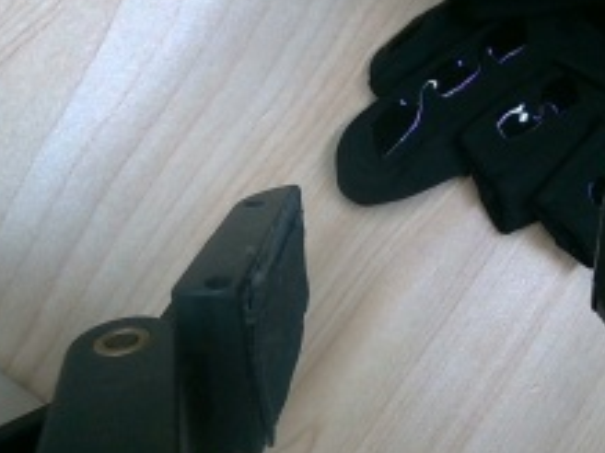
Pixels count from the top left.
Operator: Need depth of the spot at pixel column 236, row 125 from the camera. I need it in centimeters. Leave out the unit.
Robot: 19.2
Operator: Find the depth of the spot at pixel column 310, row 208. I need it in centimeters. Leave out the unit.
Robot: 18.8
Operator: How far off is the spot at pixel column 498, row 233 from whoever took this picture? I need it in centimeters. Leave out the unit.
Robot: 18.7
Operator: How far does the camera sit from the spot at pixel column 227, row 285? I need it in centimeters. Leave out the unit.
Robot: 8.1
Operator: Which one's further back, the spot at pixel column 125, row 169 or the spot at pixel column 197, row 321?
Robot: spot at pixel column 125, row 169
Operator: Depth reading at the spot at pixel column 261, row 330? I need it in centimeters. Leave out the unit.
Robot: 8.5
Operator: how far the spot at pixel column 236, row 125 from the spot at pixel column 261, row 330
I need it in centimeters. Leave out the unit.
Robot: 11.6
